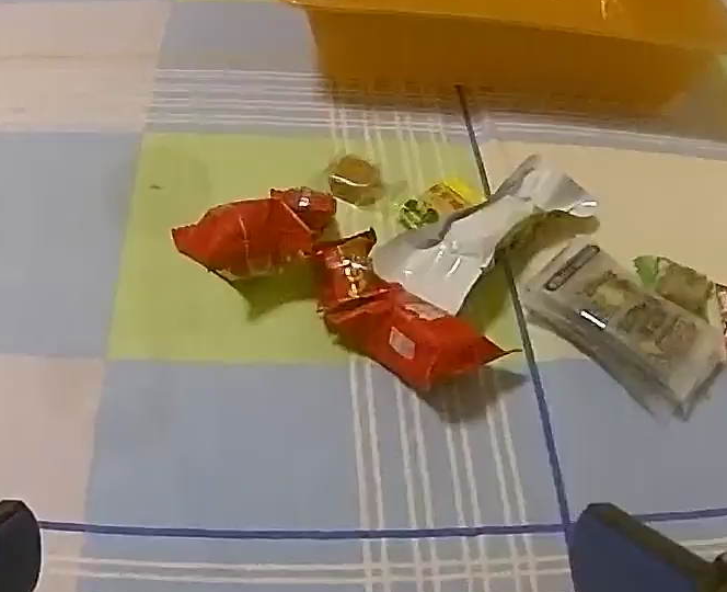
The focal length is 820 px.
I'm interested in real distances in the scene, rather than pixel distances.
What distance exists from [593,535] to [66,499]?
0.21m

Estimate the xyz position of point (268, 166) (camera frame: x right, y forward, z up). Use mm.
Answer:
(-47, 407, 65)

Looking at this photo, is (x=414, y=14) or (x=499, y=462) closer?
(x=499, y=462)

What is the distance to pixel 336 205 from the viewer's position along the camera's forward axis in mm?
393

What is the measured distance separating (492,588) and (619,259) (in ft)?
0.60

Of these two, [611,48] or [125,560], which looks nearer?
[125,560]

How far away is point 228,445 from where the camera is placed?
0.30 m

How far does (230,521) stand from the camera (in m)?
0.28

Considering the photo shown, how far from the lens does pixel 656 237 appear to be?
0.40 metres

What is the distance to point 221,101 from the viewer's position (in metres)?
0.44

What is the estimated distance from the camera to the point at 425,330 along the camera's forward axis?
0.31 metres

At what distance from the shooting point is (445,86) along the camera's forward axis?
1.521 ft

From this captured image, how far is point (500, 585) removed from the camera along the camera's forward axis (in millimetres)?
272

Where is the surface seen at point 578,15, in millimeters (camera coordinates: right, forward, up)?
(155, 547, 199)

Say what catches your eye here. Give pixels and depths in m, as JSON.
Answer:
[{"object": "dark printed label", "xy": [620, 325], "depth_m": 0.328}, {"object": "silver pouch", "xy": [483, 237], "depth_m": 0.356}]

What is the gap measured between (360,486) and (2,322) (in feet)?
0.54

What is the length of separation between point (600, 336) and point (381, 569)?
0.13m
